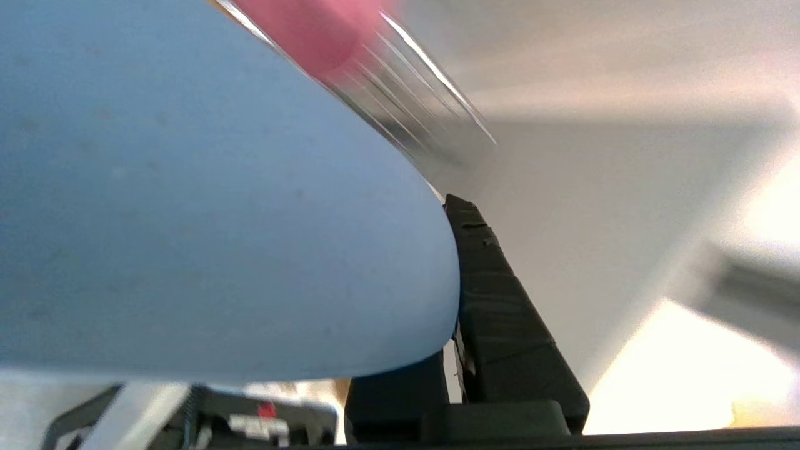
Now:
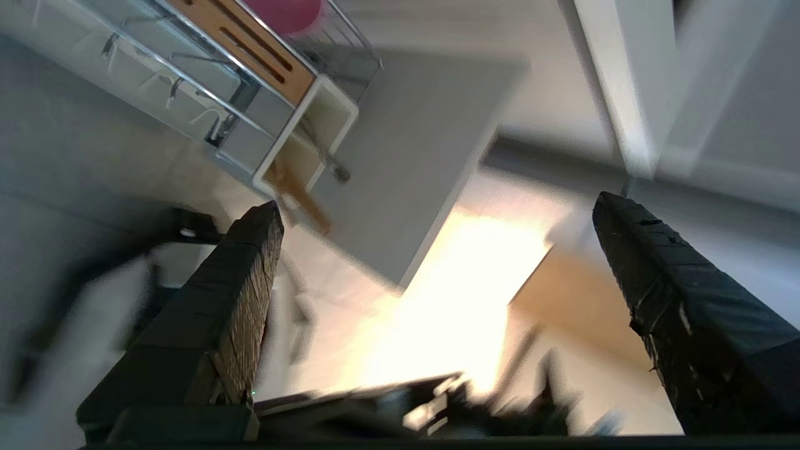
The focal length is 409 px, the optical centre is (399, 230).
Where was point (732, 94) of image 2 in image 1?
out of view
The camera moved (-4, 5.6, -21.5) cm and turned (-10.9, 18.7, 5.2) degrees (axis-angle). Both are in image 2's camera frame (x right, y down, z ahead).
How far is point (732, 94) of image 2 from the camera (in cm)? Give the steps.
Match in image 1: out of view, so can't triangulate
Depth by eye ≈ 59.1 cm
